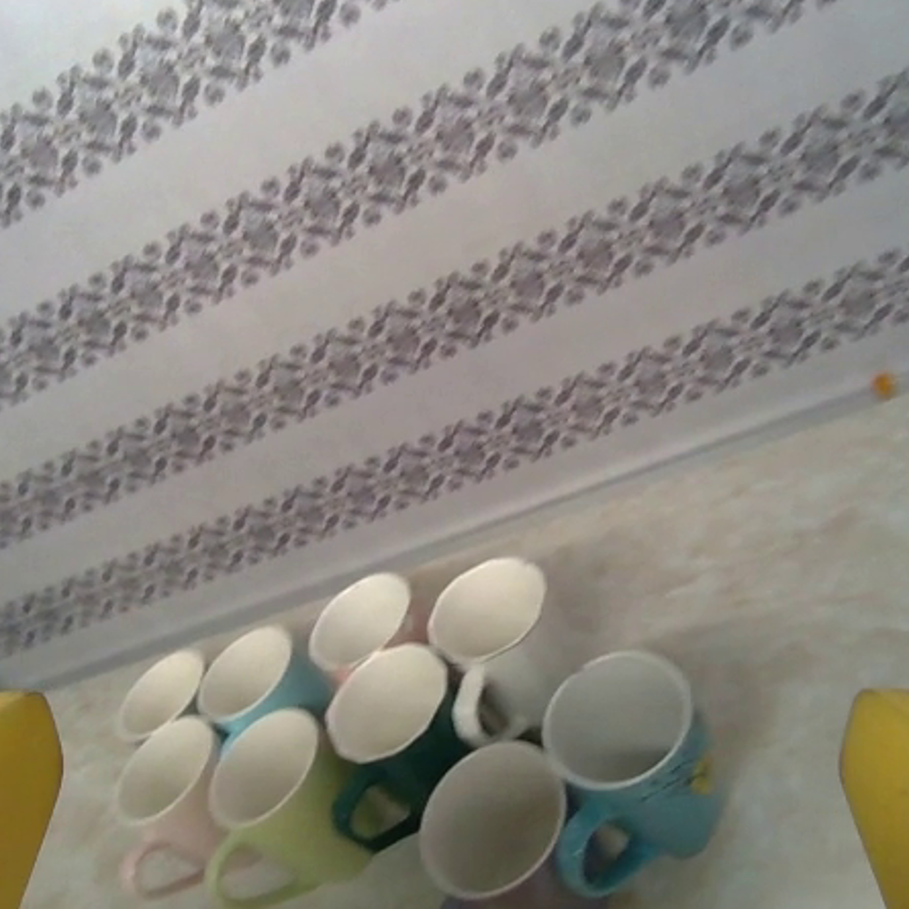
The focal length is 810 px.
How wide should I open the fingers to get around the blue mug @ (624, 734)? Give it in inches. Something like 3.0 inches.
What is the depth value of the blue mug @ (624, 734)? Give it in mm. About 467 millimeters from the camera.
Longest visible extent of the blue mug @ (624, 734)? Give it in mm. About 108 millimeters, I think.
